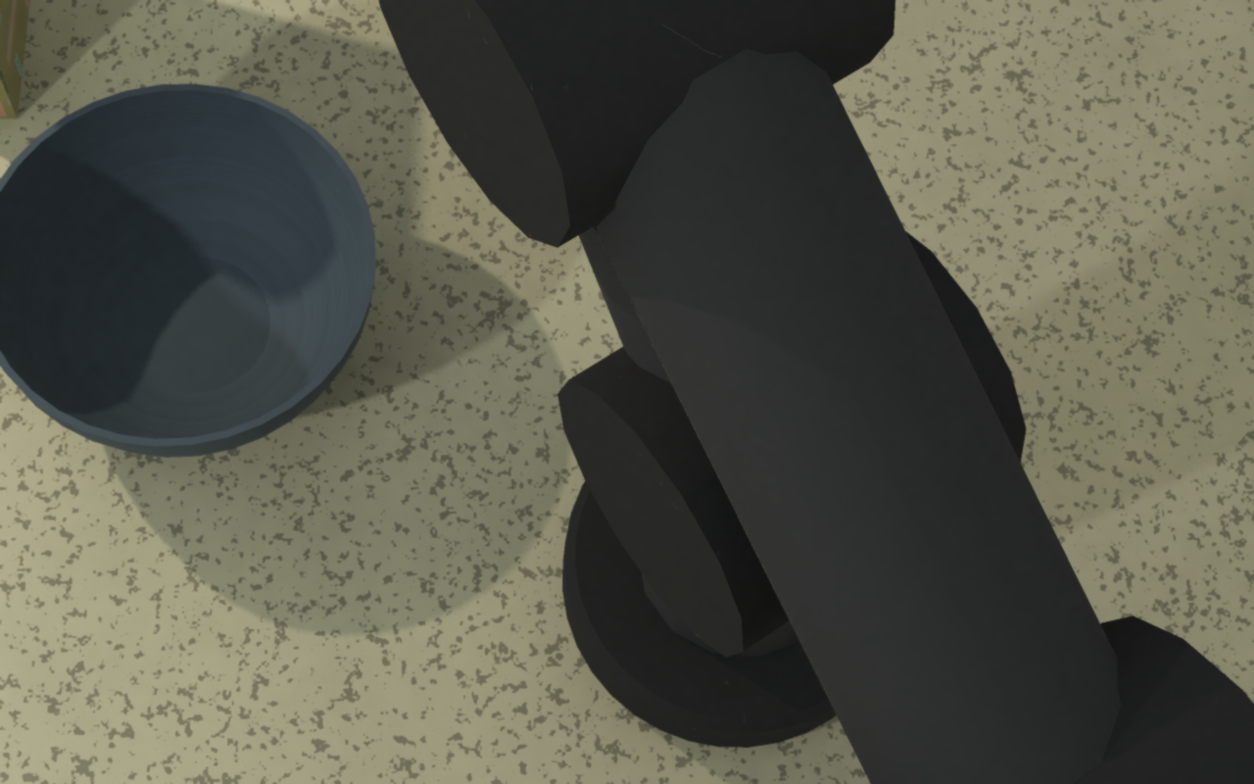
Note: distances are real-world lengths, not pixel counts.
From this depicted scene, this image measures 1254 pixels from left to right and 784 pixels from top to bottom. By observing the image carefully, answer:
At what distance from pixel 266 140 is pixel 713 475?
32.0 centimetres

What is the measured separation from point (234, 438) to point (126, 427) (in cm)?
6.7

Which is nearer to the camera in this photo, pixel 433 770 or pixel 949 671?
pixel 949 671

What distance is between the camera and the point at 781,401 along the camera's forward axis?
0.581 metres

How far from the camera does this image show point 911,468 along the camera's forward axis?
0.580 metres

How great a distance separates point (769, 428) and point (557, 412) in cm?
31.0

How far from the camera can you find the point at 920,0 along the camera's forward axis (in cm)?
97.4

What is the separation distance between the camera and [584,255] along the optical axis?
3.004 ft

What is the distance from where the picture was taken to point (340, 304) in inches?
34.30

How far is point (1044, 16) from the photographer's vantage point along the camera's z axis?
38.40 inches

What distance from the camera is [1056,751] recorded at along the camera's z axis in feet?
1.908

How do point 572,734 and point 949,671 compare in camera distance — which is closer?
point 949,671

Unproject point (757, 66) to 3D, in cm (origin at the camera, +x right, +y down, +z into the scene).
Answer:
(3.6, -8.9, 58.2)

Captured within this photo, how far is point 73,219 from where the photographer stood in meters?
0.877

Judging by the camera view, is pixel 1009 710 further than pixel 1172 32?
No

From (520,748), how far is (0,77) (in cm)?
35.4

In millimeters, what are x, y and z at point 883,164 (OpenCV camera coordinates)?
(114, -101, 941)
